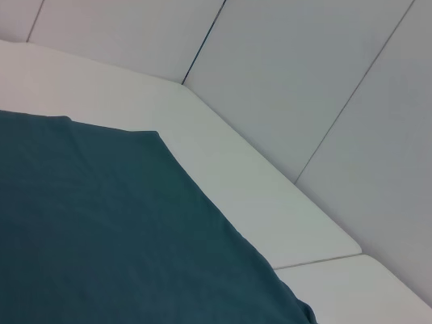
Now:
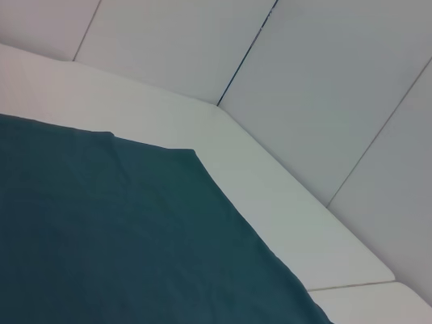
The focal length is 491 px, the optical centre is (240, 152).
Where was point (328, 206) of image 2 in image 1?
[295, 182]
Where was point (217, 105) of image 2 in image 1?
[182, 83]
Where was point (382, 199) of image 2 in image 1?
[348, 174]
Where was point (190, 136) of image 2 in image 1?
[153, 117]
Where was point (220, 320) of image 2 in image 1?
[184, 306]
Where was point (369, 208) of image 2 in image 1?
[335, 183]
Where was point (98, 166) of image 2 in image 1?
[55, 153]
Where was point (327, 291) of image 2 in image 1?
[294, 268]
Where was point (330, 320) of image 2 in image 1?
[297, 297]
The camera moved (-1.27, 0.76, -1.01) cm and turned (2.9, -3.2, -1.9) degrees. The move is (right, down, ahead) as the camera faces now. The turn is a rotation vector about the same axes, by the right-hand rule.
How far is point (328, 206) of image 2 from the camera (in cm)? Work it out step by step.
Match in image 1: (295, 182)
Lens distortion: small
Corrected for the turn = (295, 182) rotated by (-2.9, 3.2, 1.9) degrees = (322, 210)
Parallax in x = 322 - 328 = -6 px, too small to triangulate
Depth by eye ≈ 95.1 cm
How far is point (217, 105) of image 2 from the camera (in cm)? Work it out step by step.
Match in image 1: (182, 83)
Lens distortion: small
Corrected for the turn = (182, 83) rotated by (-2.9, 3.2, 1.9) degrees = (212, 107)
Parallax in x = 212 - 217 = -5 px, too small to triangulate
Depth by eye ≈ 118.2 cm
